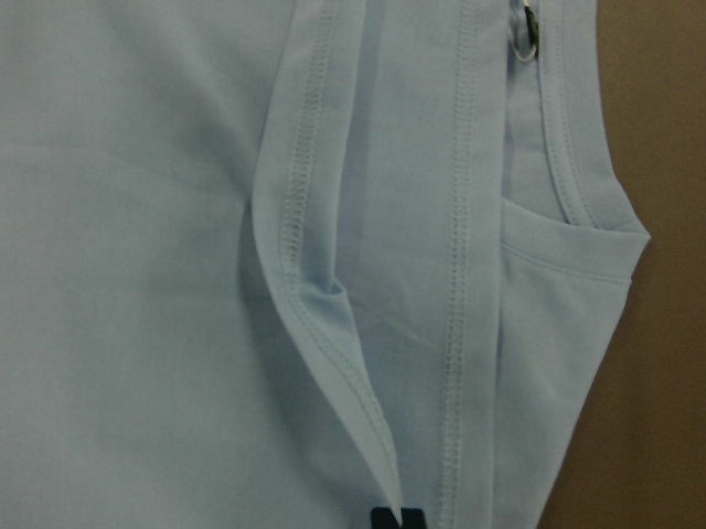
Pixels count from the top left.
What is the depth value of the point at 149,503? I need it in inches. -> 7.1 inches.
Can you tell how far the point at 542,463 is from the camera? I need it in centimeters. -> 18.4 centimeters.
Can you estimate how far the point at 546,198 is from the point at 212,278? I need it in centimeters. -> 13.4 centimeters.
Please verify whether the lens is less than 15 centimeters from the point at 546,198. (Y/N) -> N.
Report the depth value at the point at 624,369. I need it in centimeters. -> 19.0 centimeters.
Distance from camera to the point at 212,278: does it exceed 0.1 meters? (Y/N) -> Y.
